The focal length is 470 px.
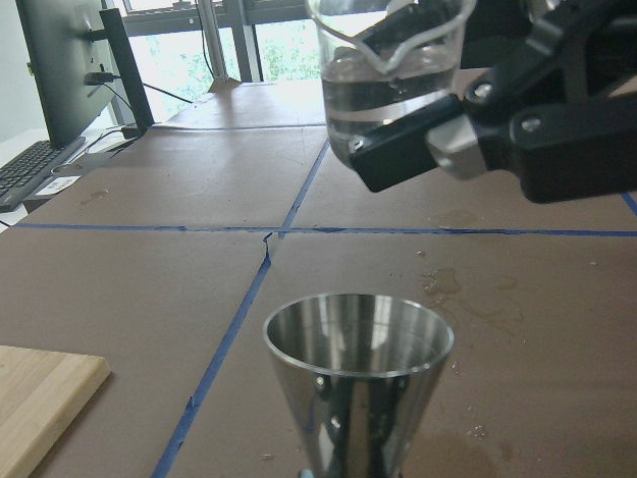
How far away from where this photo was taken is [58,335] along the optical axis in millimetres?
444

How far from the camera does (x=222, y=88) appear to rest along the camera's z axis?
1263mm

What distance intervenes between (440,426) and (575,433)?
84 mm

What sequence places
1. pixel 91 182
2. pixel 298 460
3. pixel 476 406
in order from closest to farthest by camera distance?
pixel 298 460, pixel 476 406, pixel 91 182

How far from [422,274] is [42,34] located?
746 millimetres

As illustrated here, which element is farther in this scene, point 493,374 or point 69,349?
point 69,349

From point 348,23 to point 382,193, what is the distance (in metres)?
0.499

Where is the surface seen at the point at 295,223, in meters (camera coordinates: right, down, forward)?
(-0.029, -0.019, 0.586)

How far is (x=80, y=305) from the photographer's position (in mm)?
483

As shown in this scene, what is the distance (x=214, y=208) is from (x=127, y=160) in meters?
0.306

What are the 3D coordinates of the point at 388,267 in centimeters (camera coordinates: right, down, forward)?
(7.2, 2.9, 48.5)

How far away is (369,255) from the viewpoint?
1.665ft

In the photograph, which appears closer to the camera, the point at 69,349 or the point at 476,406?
the point at 476,406

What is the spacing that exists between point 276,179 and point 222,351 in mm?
358

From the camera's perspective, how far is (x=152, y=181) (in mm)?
755

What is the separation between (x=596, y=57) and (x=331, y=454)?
0.522ft

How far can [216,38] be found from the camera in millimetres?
1223

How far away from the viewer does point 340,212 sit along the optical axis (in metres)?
0.599

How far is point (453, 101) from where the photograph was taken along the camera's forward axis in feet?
0.470

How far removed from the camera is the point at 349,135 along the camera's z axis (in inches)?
6.09

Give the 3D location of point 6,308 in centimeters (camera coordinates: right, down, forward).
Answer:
(-32.7, 7.3, 49.3)

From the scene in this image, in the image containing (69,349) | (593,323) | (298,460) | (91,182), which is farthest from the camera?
(91,182)

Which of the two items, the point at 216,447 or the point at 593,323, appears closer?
the point at 216,447
